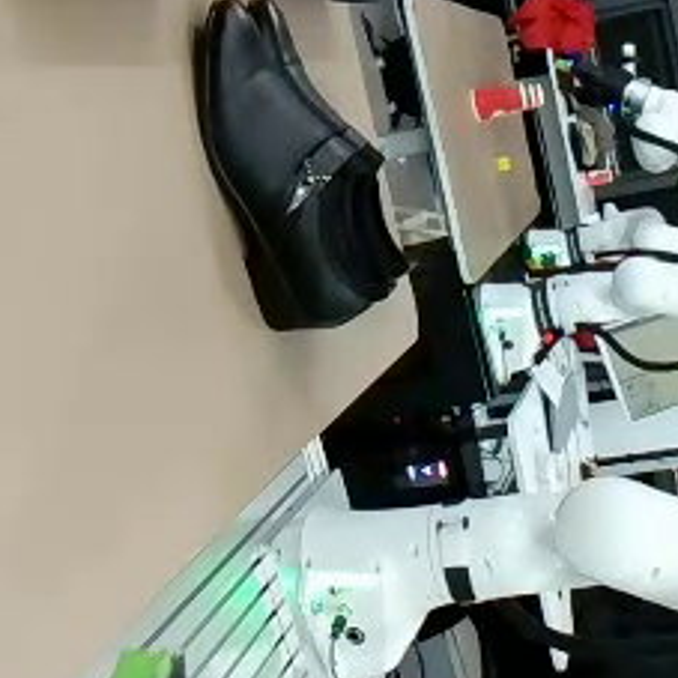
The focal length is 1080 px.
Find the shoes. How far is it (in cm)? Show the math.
Position in the image: (288, 168)
Edges: (240, 2), (351, 318)
Size in pixels = √((351 - 240)² + (318 - 2)²) = 335 px
Physical size ≈ 26.5 cm
Distance = focal length · physical size / size in pixels = 1080 · 26.5 / 335 = 85.4 cm
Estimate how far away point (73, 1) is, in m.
0.62
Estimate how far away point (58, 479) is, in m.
0.55
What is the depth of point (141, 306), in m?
0.66
